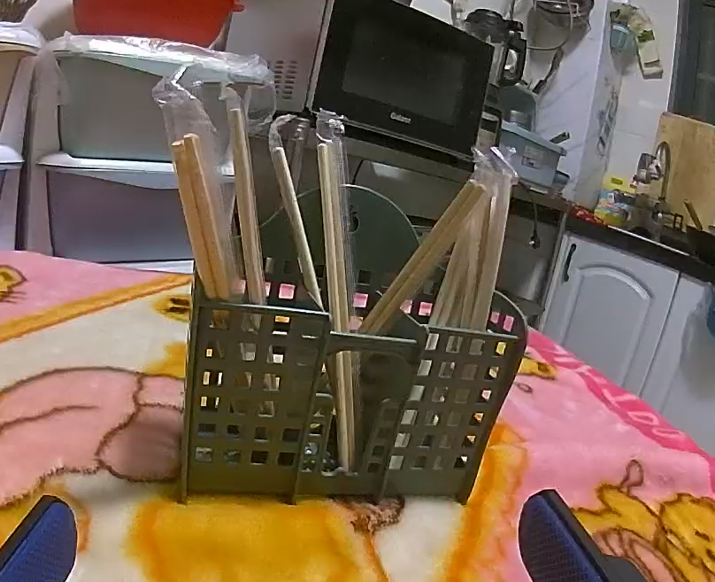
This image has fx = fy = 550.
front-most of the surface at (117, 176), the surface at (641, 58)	the surface at (117, 176)
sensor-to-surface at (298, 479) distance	0.267m
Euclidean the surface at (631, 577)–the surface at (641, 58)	2.469m
